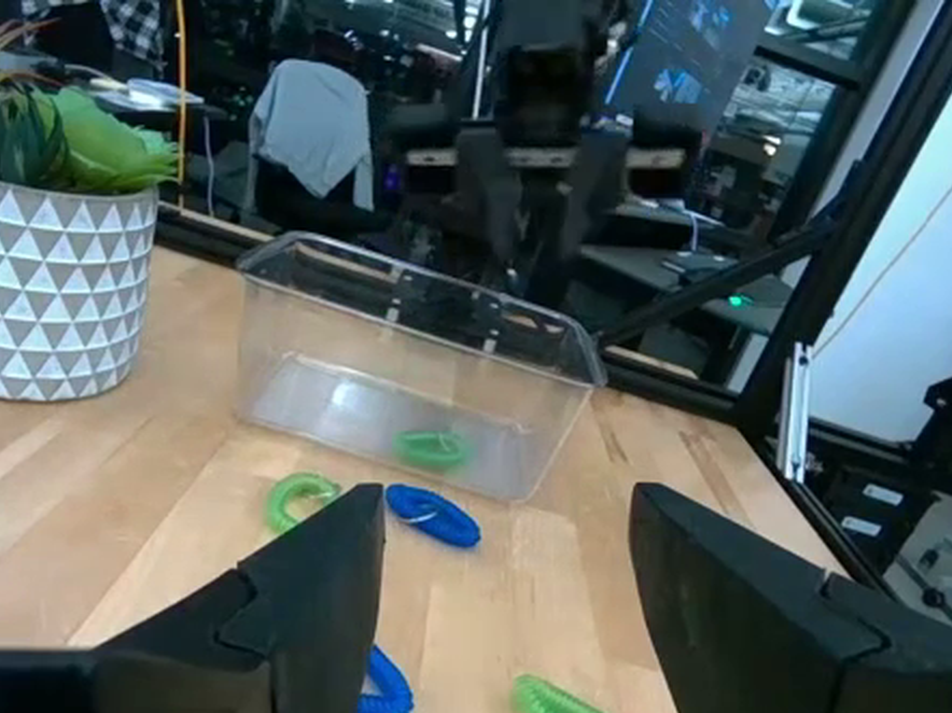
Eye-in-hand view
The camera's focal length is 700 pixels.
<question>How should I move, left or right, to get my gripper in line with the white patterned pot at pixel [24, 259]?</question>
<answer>left</answer>
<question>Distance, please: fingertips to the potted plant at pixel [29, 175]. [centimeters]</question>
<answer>36.5</answer>
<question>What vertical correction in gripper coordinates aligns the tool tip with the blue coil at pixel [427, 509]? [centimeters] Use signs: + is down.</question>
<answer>15.2</answer>
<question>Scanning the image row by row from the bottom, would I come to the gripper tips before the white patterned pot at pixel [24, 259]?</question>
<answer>yes</answer>
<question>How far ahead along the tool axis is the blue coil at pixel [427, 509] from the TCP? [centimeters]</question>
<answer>27.4</answer>
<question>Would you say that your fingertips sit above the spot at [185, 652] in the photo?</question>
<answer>yes</answer>
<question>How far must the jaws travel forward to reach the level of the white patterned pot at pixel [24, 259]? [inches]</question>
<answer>10.7</answer>
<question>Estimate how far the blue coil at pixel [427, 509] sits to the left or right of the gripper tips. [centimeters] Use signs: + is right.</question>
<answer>-2.4</answer>
